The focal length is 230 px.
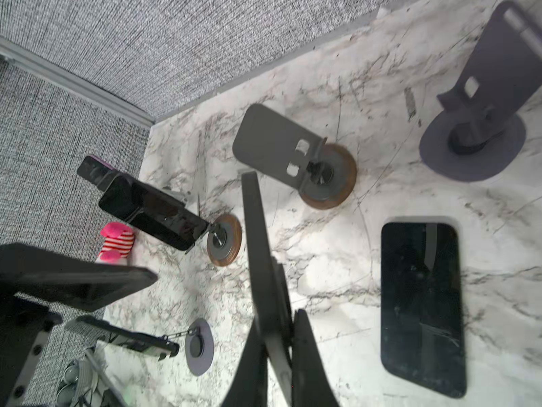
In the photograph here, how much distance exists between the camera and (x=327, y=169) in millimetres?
320

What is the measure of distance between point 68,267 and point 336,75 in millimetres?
392

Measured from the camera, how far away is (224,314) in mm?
405

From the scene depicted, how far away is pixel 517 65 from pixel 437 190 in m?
0.13

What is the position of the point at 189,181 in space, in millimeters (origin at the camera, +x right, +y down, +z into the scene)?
(-203, -53, 575)

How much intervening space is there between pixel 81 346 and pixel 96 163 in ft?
1.89

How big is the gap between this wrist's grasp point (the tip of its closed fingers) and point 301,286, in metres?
0.24

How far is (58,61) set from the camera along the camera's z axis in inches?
25.15

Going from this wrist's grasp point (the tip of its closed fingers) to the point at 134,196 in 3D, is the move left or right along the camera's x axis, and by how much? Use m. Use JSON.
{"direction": "left", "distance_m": 0.201}

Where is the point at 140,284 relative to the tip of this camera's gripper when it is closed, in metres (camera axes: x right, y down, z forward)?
(-0.082, 0.000, 0.049)

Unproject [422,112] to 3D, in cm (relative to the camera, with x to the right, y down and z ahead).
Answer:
(18.5, -10.4, 26.9)

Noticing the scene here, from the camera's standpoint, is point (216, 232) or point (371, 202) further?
point (216, 232)

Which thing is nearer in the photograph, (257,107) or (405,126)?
(257,107)

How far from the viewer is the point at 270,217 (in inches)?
15.20

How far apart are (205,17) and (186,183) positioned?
1.118ft

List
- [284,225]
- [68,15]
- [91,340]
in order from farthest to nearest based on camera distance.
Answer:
[91,340] > [68,15] > [284,225]

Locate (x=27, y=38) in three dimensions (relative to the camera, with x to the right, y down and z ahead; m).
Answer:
(-0.608, -0.388, 0.568)

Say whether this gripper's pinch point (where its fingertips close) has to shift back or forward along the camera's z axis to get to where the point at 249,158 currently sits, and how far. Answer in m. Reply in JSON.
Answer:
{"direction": "forward", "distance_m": 0.172}

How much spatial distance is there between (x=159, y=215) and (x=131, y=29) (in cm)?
42.9

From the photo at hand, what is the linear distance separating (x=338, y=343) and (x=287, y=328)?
244 mm

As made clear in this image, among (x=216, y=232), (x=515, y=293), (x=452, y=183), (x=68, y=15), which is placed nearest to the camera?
(x=515, y=293)

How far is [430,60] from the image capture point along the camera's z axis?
275mm

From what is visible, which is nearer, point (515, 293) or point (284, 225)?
point (515, 293)

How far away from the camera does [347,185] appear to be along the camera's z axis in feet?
1.00

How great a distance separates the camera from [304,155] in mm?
276

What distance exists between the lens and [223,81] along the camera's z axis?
0.60 metres

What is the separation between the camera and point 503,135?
0.22 m
